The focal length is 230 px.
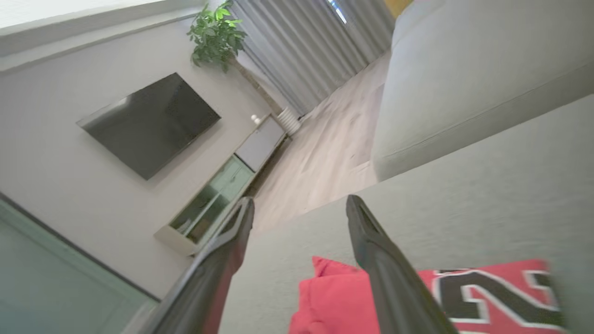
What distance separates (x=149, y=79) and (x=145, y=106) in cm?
44.2

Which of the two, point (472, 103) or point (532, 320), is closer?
point (532, 320)

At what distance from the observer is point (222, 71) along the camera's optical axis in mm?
3205

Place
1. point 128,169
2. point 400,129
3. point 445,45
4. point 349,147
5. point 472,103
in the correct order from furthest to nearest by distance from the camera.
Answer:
point 128,169, point 349,147, point 445,45, point 400,129, point 472,103

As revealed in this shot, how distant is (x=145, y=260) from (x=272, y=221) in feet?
3.823

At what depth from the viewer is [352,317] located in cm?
19.0

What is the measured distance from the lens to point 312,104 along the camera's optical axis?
3850mm

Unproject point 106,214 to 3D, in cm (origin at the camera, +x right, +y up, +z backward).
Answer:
(-154.6, -23.9, -181.0)

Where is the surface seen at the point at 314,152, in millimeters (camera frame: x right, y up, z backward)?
(158, 297, -2067)

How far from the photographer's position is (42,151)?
1.684 meters

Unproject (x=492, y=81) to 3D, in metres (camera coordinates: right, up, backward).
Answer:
(0.345, 0.183, -0.390)

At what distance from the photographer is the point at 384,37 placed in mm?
2902

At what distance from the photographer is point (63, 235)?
1597 mm

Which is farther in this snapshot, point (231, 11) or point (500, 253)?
point (231, 11)

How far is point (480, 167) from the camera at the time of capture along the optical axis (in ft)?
0.848

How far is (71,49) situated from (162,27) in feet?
3.813

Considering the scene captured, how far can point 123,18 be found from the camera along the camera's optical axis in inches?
96.69

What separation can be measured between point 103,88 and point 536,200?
299.6 centimetres

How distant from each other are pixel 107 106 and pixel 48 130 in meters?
0.485

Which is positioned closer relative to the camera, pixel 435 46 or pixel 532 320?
pixel 532 320

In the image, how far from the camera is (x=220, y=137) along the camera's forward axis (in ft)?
9.127

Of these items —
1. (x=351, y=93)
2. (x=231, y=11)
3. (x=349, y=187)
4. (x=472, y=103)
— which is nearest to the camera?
(x=472, y=103)

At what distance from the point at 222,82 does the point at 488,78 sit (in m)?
3.297
